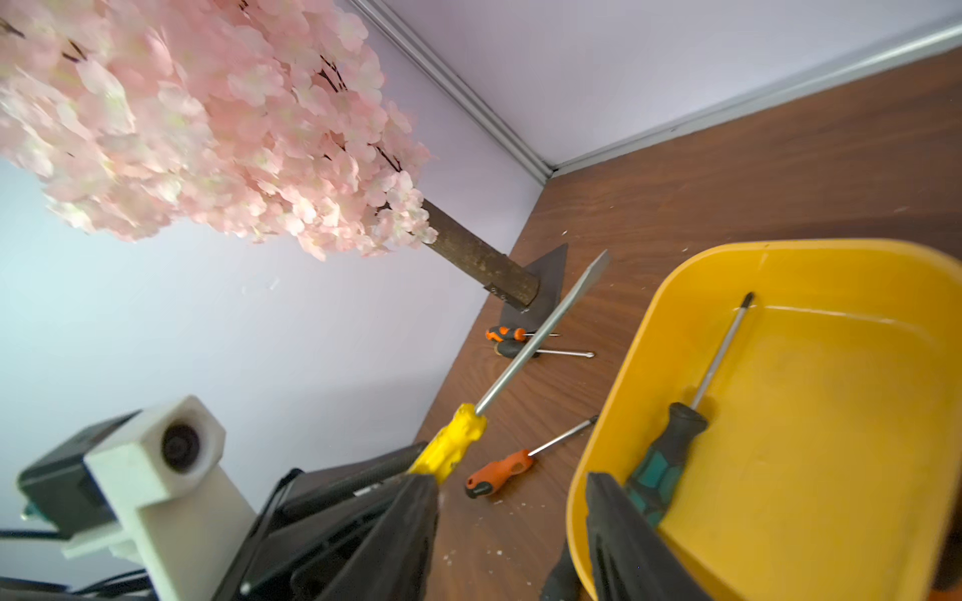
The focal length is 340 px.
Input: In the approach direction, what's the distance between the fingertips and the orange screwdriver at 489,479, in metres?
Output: The orange screwdriver at 489,479 lies ahead of the gripper tips, along the gripper axis, by 0.209 m.
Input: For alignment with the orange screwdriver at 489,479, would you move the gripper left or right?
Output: Measured against the claw, the orange screwdriver at 489,479 lies left.
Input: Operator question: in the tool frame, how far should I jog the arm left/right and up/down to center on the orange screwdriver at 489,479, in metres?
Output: Aligning the claw with the orange screwdriver at 489,479 in the gripper's frame takes 0.011 m to the left and 0.267 m down.
